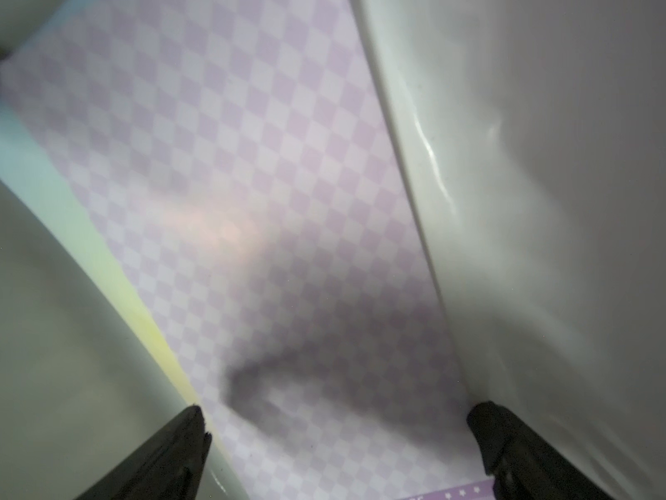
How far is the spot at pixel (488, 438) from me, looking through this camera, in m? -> roughly 0.086m
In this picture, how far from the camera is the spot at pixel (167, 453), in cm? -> roughly 7.2cm
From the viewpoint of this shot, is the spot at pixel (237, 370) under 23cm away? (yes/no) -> yes
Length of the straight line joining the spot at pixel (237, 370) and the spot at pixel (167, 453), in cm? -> roughly 3.4cm
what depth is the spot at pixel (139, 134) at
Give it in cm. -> roughly 8.5cm
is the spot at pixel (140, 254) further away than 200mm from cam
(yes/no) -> no
